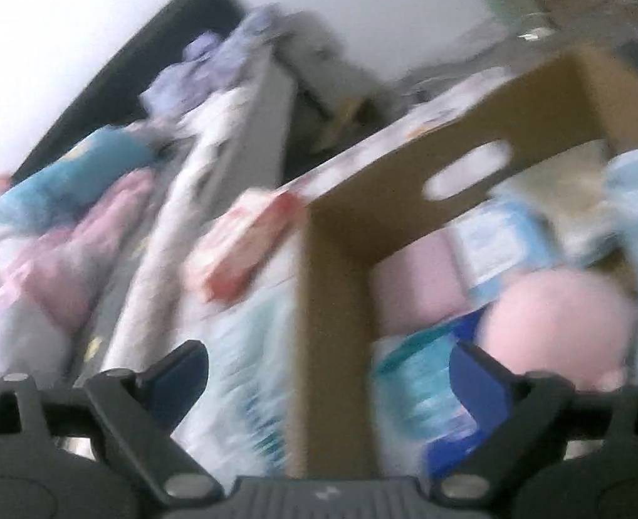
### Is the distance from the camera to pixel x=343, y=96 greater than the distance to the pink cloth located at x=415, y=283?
Yep.

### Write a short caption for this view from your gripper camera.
Gripper over an open box of assorted items

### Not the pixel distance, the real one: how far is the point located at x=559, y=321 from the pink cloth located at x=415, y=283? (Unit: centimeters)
approx 17 centimeters

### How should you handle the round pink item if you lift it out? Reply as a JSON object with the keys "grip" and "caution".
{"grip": "close the jaws gently around its rounded sides", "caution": "lift slowly so the packets packed around it aren't dragged along"}

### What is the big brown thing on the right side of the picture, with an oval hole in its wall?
It is an open cardboard box with a cut-out handle.

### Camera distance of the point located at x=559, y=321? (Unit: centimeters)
About 24 centimeters from the camera.

